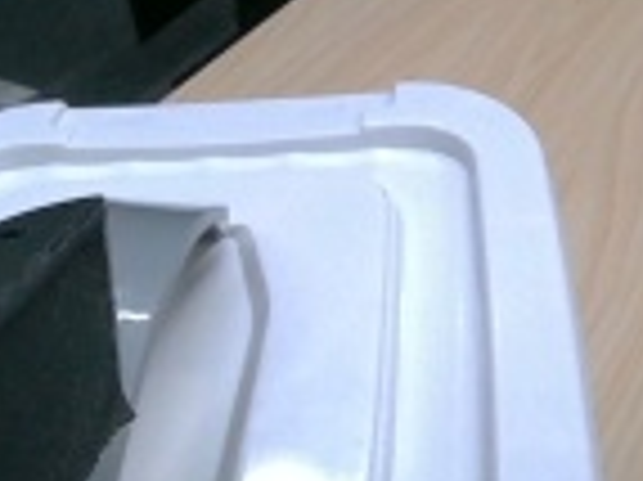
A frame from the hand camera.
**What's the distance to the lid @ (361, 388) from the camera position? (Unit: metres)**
0.185

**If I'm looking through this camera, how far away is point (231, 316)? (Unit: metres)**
0.196

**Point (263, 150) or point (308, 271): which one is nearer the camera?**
point (308, 271)

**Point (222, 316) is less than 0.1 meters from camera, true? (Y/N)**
N

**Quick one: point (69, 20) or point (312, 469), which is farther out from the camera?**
point (69, 20)

